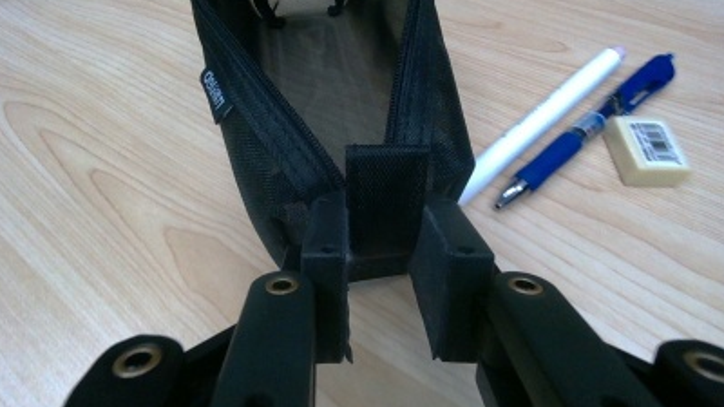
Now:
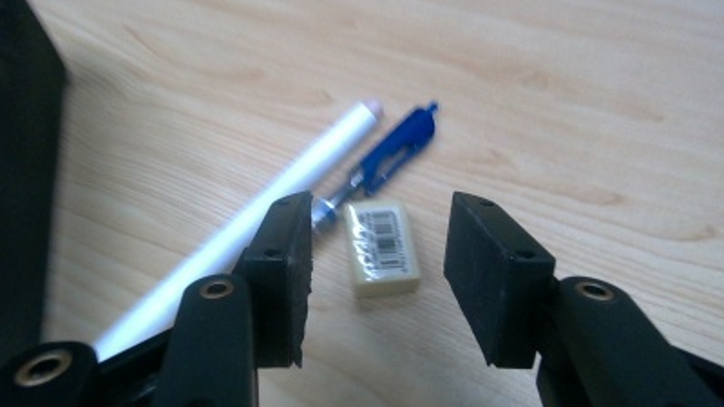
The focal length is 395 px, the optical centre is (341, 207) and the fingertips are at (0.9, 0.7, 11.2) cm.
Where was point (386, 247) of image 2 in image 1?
[658, 147]
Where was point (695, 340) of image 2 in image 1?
out of view
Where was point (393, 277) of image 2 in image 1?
[669, 167]
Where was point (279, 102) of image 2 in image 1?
[522, 46]
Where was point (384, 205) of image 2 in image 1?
[651, 119]
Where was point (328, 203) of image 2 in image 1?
[599, 114]
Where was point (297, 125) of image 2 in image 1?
[543, 65]
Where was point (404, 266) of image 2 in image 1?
[678, 160]
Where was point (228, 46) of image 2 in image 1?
[466, 2]
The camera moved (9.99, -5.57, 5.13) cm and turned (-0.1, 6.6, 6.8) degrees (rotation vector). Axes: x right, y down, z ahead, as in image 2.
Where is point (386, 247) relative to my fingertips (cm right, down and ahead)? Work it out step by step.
In image 1: (658, 147)
Lens distortion: small
With the camera's turn undone = (658, 147) rotated by (0.1, -6.6, -6.8) degrees = (581, 119)
Shift in x = 581 − 386 = 195 px
Pixels from centre = 581 − 341 = 240 px
Depth = (focal length × move right − pixels from centre × move ahead) / shift = (395 × 9.99 − 240 × 5.13) / 195 = (3946.05 − 1231.2) / 195 = 2714.85 / 195 = 13.9 cm
Right of the camera = (x − centre x) × depth / focal length = (386 − 341) × 13.9 / 395 = 1.6 cm
Down from the camera = (y − centre y) × depth / focal length = (247 − 207) × 13.9 / 395 = 1.4 cm
From the fingertips = (right, down, depth) − fingertips = (1.6, 1.4, 13.9) − (0.9, 0.7, 11.2) = (0.7, 0.7, 2.7) cm
Between the fingers? no
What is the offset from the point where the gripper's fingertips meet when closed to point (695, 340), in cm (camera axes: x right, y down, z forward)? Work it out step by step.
In image 1: out of view, so can't triangulate
Depth by eye ≈ 12.9 cm
Right of the camera ≈ 11.7 cm
Down from the camera ≈ 4.4 cm
From the fingertips = (right, down, depth) − fingertips = (11.7, 4.4, 12.9) − (0.9, 0.7, 11.2) = (10.8, 3.7, 1.7) cm
Between the fingers? no
